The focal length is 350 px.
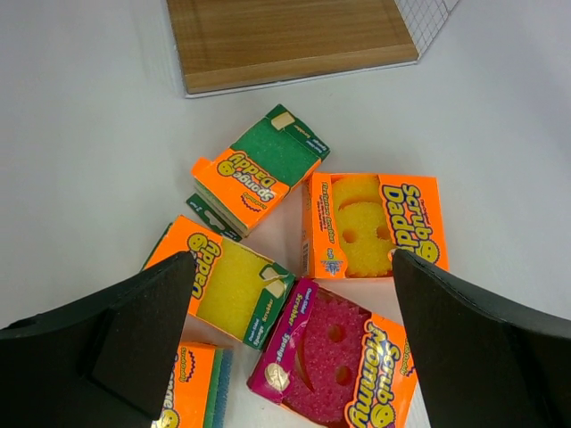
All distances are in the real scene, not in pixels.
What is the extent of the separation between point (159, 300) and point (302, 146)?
25.1cm

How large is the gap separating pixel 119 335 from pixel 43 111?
0.374 metres

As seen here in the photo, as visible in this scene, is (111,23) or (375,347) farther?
(111,23)

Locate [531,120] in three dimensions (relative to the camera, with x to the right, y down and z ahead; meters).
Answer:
(0.316, -0.123, 0.452)

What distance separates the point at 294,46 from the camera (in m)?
0.415

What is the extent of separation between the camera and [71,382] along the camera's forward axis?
0.070 metres

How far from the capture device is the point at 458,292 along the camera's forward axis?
94mm

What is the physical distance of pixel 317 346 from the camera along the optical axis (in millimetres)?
298

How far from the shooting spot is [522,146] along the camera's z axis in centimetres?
43.8

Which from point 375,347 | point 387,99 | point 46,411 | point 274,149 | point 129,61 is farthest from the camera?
point 387,99

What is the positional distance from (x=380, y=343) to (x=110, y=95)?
1.226ft

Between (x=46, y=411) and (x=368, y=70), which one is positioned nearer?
(x=46, y=411)

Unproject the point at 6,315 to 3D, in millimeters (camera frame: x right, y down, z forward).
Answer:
(-250, 89, 305)

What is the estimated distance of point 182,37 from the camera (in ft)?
1.296

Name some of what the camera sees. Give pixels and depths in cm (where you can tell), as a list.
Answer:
- green band (268, 309)
- yellow-faced pack (375, 224): 33.8 cm
- shelf (285, 37): 41.7 cm

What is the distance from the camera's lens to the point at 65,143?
35.5 centimetres

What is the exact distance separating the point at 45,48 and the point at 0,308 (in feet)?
0.912

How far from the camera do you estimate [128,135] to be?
1.205 ft
